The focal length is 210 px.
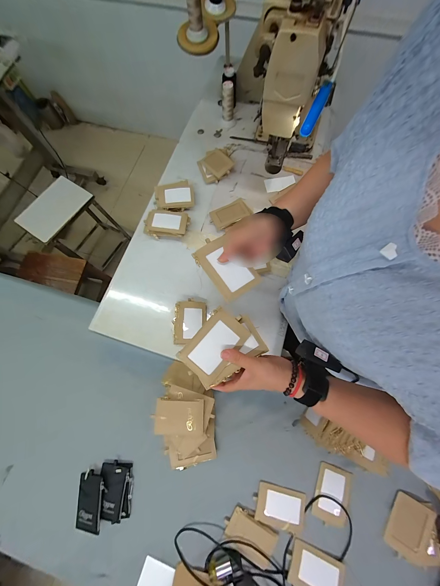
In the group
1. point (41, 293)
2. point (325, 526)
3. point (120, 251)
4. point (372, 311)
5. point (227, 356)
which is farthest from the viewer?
point (120, 251)

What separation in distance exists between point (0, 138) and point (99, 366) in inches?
42.36

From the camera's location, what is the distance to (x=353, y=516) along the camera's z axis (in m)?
0.48

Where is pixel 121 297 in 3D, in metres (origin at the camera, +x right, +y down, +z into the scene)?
(-0.279, 0.012, 0.600)

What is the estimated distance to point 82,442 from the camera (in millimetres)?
544

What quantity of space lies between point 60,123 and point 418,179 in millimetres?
2113

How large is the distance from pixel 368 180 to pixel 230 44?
1.19m

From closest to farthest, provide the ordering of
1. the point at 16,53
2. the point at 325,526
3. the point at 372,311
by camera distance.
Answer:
the point at 372,311 < the point at 325,526 < the point at 16,53

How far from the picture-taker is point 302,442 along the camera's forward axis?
20.66 inches

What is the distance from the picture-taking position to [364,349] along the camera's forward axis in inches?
9.06

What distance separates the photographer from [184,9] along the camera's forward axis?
1016 mm

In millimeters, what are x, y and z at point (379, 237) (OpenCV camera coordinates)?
(167, -58, 221)

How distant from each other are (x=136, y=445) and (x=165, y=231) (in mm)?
577

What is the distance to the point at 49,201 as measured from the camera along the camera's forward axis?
938 millimetres

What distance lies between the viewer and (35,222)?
92.1 centimetres

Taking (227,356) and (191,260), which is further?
(191,260)

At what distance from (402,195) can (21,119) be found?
171.3 centimetres

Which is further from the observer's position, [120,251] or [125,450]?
[120,251]

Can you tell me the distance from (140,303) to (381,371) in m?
0.55

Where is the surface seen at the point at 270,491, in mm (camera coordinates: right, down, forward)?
(119, 470, 501)

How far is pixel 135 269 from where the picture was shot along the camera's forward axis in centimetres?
63.3

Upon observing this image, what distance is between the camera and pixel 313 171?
0.40 meters

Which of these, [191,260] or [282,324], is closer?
[282,324]
